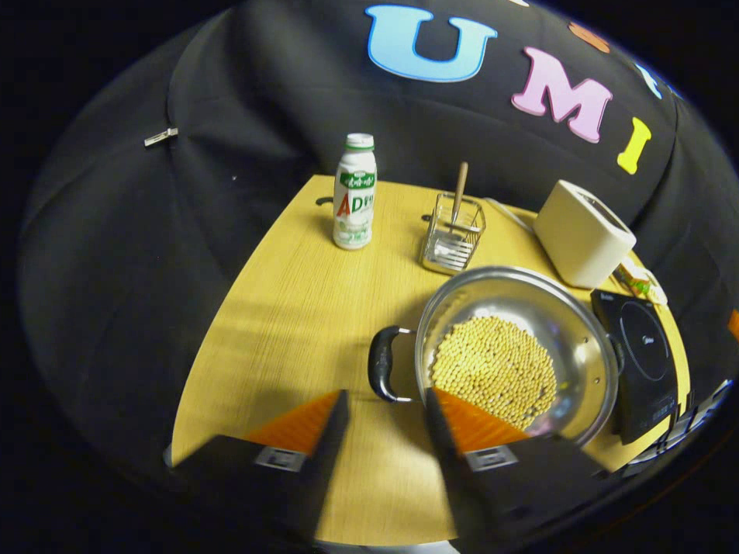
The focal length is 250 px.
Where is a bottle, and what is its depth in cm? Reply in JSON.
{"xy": [357, 167], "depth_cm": 30.0}
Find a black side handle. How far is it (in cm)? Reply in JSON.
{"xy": [381, 349], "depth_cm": 20.6}
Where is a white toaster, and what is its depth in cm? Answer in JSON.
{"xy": [588, 240], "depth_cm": 35.1}
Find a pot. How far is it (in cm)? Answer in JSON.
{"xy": [508, 292], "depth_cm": 31.2}
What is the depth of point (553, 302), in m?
0.29
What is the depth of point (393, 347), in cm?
28.1
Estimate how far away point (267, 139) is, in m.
0.51
